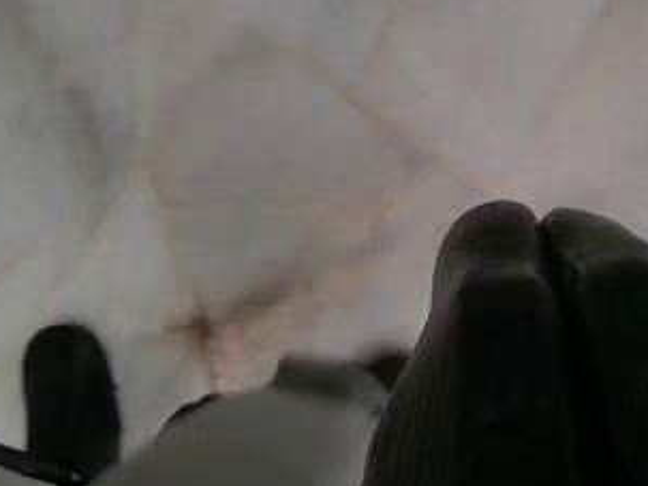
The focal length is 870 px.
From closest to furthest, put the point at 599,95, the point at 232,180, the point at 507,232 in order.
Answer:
the point at 507,232, the point at 599,95, the point at 232,180

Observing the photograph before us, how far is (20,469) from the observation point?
1.683ft

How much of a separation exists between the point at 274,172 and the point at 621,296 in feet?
2.09

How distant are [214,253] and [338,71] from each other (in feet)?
0.57

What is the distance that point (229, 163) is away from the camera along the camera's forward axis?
0.71m

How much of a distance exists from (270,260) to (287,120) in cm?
11.2

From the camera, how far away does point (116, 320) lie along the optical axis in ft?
2.37

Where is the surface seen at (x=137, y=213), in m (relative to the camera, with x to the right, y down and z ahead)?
(-0.148, -0.025, 0.723)

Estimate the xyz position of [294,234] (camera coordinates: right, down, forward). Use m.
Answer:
(-0.022, -0.007, 0.692)

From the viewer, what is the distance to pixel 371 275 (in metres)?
0.68

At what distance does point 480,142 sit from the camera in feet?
2.17

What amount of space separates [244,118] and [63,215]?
0.17 m

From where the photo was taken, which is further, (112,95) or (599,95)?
(112,95)

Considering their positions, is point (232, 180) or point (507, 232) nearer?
point (507, 232)

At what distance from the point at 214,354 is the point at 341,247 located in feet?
0.42

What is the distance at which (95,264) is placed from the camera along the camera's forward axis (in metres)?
0.73

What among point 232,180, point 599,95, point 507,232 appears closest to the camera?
point 507,232

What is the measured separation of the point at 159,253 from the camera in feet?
2.35

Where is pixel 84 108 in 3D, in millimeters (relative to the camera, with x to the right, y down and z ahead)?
(-195, -112, 740)

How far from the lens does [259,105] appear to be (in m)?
0.70

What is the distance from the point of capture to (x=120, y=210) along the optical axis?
72.7cm

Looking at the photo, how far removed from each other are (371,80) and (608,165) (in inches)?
7.85

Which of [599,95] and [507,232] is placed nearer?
[507,232]
